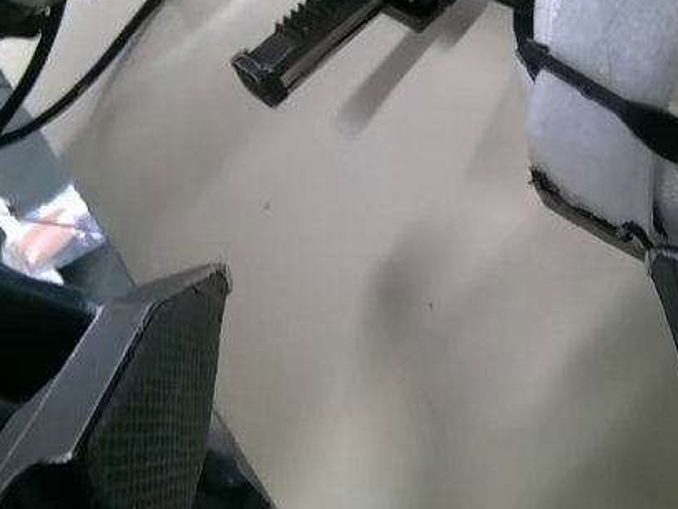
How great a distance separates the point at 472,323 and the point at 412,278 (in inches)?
0.88

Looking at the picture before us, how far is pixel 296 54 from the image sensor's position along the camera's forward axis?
147 millimetres

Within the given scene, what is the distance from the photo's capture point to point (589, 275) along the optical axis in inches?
5.66

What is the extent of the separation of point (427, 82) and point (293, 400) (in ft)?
0.34

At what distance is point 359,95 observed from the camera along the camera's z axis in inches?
8.37

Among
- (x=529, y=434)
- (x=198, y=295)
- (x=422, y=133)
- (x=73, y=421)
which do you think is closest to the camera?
(x=73, y=421)

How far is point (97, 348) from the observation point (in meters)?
0.07

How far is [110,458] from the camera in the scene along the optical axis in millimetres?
65

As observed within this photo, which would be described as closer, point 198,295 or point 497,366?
point 198,295

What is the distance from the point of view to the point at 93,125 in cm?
30.2

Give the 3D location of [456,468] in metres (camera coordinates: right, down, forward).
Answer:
(0.026, 0.048, 0.145)

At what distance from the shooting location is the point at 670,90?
77 mm

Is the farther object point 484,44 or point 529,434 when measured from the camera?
point 484,44

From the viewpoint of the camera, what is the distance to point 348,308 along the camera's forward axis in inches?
7.07

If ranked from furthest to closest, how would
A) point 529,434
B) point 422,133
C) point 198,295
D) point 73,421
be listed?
point 422,133 → point 529,434 → point 198,295 → point 73,421

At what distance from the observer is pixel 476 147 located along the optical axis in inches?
6.94

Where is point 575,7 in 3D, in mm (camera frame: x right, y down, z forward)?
(32, -34, 84)

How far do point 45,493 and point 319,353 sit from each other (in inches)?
4.71

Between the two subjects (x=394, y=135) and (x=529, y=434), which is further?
(x=394, y=135)

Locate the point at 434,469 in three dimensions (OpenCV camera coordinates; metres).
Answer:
(0.022, 0.049, 0.148)

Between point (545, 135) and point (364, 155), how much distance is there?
102 millimetres

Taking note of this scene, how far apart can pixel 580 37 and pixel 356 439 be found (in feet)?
0.37

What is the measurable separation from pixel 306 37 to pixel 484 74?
6.4cm
